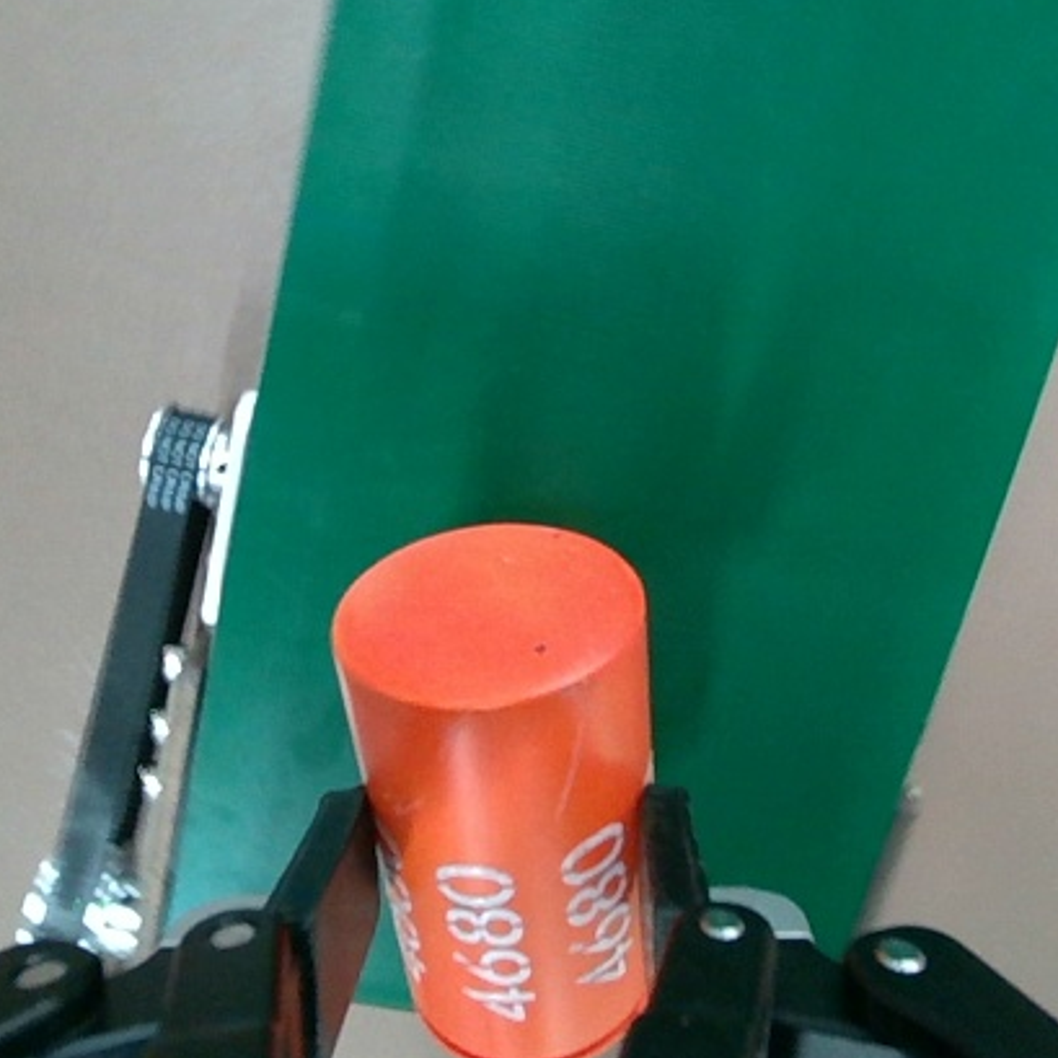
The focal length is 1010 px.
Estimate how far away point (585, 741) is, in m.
0.137
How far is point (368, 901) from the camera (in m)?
0.154
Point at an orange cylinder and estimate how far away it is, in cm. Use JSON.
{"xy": [490, 647], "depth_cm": 13.9}
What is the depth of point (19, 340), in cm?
25.1
